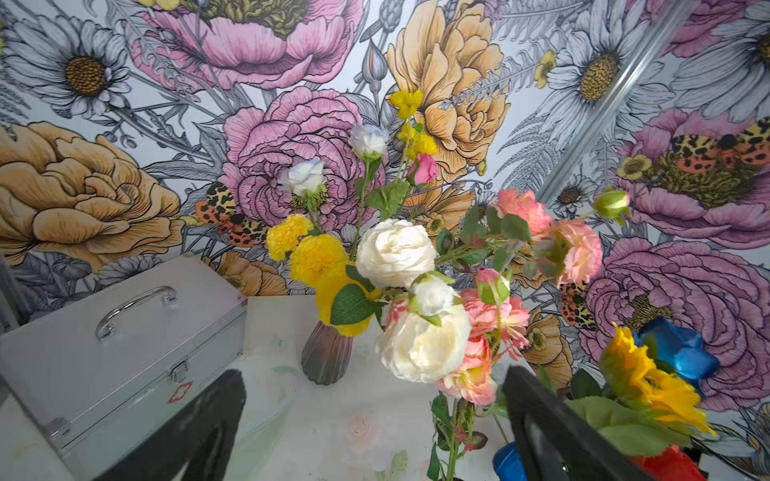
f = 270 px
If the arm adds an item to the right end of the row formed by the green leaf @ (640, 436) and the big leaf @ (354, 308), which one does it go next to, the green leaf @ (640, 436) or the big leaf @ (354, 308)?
the green leaf
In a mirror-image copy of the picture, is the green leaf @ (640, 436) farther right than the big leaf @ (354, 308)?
no
